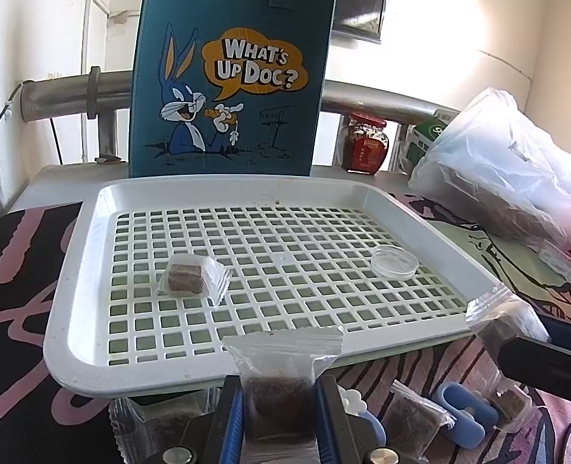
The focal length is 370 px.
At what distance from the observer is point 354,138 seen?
600 mm

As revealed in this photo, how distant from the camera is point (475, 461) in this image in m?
0.15

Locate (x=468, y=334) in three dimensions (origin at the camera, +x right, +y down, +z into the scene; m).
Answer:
(0.116, 0.060, 0.203)

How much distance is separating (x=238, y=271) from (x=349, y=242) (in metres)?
0.12

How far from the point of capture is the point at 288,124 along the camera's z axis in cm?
50.3

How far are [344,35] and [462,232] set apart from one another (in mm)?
1436

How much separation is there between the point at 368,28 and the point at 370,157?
129.4cm

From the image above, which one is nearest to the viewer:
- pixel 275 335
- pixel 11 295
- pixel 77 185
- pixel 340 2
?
pixel 275 335

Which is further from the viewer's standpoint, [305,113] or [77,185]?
[305,113]

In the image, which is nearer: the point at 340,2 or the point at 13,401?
the point at 13,401

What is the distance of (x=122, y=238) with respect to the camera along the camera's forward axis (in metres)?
0.29

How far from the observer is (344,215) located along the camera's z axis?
39.6 centimetres

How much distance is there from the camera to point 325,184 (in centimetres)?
41.3

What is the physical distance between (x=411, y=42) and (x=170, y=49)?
171.8 cm

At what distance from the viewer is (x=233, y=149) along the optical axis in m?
0.49

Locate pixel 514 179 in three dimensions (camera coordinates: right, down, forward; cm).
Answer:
(35.2, -9.5, 48.6)

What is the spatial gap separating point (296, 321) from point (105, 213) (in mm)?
205

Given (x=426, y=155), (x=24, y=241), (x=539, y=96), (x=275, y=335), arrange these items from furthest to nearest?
(x=539, y=96) > (x=426, y=155) > (x=24, y=241) > (x=275, y=335)

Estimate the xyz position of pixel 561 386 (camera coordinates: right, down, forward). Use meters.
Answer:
(0.107, 0.053, 0.101)

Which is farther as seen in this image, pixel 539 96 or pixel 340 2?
pixel 539 96

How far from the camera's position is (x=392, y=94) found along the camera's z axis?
2.168 ft

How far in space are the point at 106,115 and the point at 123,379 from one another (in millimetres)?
480

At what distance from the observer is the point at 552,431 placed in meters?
0.17
